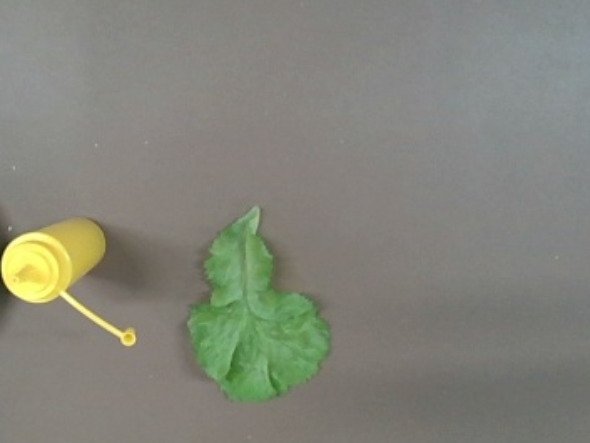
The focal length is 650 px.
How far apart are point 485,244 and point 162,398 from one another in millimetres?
314

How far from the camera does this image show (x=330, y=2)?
54.9 centimetres

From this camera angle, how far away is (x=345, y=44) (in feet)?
1.815

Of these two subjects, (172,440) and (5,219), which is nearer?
(5,219)

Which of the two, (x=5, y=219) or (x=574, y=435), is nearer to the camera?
(x=5, y=219)

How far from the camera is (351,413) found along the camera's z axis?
1.925 feet

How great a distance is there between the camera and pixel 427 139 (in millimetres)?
569

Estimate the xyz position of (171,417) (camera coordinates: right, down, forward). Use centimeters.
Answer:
(-11.3, 17.8, 57.0)

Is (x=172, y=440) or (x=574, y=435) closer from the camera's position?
(x=172, y=440)

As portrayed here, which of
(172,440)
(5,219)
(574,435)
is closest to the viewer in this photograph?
(5,219)

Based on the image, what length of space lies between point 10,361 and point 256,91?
0.323 meters

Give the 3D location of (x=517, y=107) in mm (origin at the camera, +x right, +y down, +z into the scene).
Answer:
(182, -93, 574)

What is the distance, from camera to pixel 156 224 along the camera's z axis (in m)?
0.551

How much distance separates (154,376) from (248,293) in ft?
0.383

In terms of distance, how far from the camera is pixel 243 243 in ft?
1.806

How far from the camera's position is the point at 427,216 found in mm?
575

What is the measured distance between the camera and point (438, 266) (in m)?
0.581

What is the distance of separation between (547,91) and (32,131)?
17.00 inches

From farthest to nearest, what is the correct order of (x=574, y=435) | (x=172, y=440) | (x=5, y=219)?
(x=574, y=435) > (x=172, y=440) > (x=5, y=219)

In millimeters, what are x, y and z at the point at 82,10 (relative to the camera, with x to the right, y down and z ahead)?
(-176, -174, 526)

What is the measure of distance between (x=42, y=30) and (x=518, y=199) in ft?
1.396

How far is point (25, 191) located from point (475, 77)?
39.0 centimetres

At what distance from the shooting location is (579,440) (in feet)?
2.006
